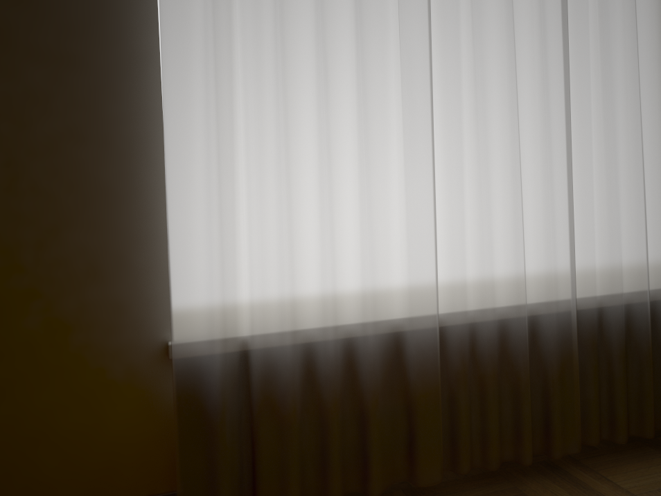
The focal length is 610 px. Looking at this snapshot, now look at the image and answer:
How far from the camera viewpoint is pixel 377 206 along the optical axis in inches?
64.1

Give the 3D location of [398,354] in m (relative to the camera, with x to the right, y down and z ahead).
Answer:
(0.19, 0.29, 1.71)

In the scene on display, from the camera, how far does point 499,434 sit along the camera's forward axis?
5.84 ft

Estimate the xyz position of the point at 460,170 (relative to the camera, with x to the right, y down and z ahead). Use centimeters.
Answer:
(36, -22, 169)

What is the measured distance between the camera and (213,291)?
1.49 m

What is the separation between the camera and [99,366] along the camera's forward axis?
5.05 ft

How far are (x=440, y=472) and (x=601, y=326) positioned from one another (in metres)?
0.67

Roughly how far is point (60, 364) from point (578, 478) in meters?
1.43

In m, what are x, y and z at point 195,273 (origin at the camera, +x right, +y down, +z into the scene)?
(-0.33, 0.06, 1.51)

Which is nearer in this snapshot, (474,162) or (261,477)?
(261,477)

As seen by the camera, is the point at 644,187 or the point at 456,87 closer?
the point at 456,87

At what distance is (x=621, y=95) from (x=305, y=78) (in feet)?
3.31

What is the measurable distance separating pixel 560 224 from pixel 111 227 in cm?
125

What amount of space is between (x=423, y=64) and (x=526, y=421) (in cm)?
104

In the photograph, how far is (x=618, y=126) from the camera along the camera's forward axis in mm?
1846

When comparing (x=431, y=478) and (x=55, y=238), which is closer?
(x=55, y=238)

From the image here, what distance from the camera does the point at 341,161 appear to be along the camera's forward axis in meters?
1.61

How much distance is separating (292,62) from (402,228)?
53cm

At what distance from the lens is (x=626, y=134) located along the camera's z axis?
73.4 inches

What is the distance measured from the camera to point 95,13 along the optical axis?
1467 mm

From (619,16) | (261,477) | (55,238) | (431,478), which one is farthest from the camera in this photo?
(619,16)

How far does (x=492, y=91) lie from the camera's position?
67.7 inches

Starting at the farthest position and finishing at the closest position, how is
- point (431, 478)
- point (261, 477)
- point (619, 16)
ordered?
point (619, 16) > point (431, 478) > point (261, 477)
